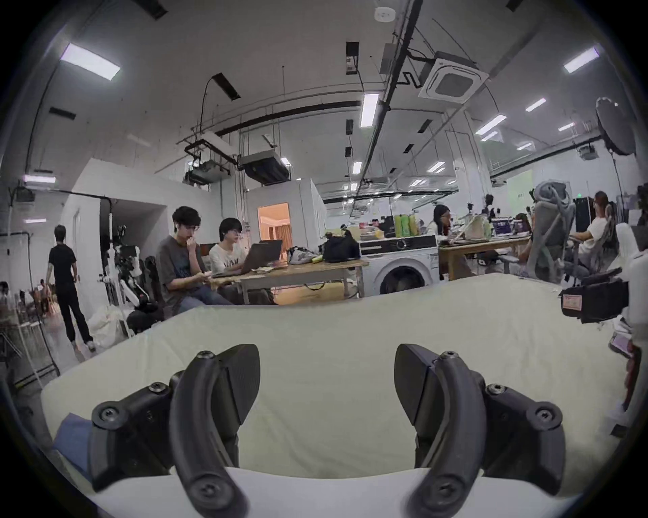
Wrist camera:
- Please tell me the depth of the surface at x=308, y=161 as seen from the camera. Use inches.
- Approximately 299.6 in.
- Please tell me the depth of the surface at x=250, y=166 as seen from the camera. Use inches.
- Approximately 186.1 in.
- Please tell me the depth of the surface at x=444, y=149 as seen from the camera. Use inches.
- Approximately 217.5 in.
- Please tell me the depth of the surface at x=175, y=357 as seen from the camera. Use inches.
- Approximately 16.8 in.
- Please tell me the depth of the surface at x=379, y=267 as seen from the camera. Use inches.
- Approximately 50.4 in.
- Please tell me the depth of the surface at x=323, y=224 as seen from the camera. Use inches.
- Approximately 293.2 in.
